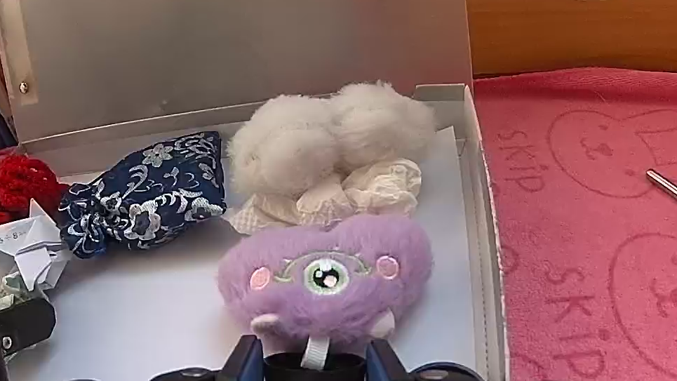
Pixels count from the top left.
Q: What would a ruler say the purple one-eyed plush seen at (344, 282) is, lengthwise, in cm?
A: Maybe 8 centimeters.
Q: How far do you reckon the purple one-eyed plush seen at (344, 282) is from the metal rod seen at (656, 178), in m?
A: My estimate is 0.17 meters.
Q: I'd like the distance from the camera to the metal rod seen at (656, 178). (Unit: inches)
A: It's about 9 inches away.
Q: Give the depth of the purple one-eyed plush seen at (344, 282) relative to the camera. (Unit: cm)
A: It's about 17 centimeters away.
